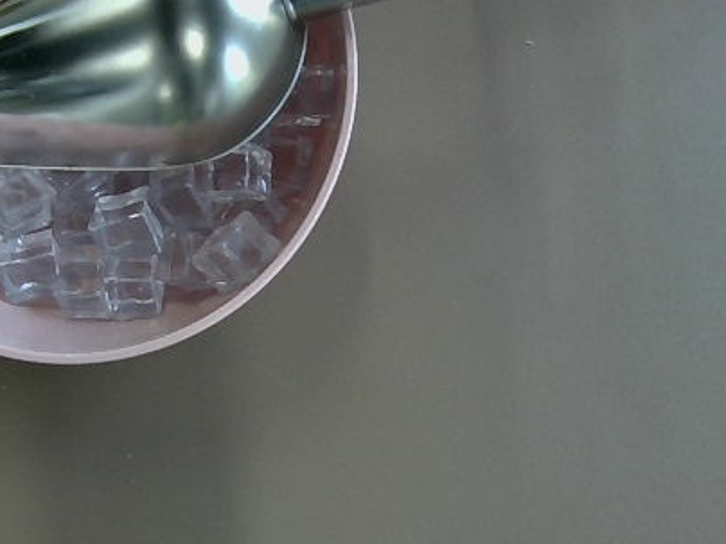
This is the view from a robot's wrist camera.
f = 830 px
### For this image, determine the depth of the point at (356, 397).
~14.8in

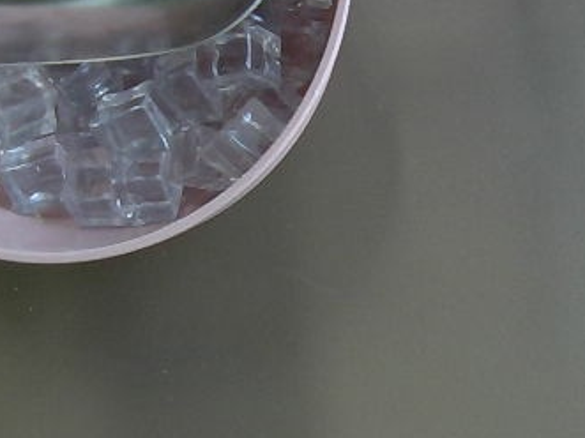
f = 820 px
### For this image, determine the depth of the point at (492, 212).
~13.7in

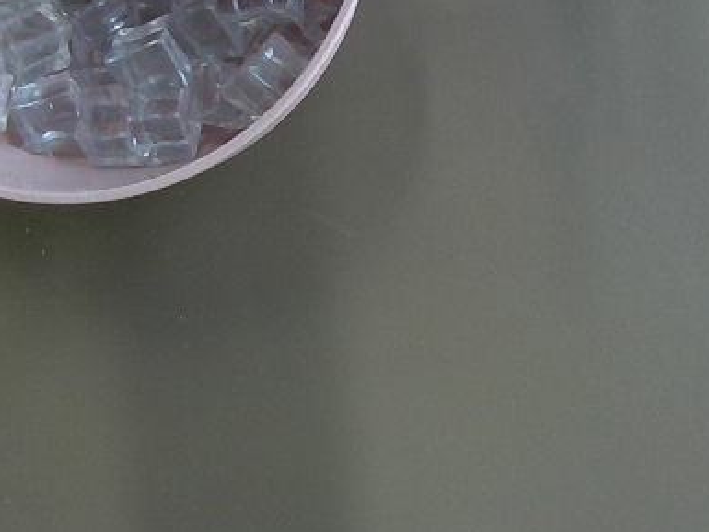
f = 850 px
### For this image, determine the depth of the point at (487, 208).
~13.8in

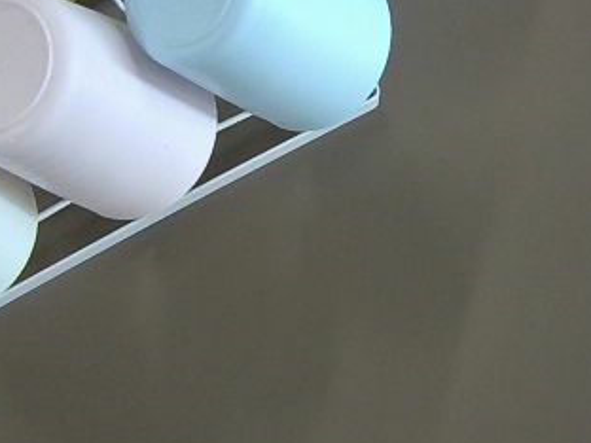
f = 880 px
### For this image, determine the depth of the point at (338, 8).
~12.4in

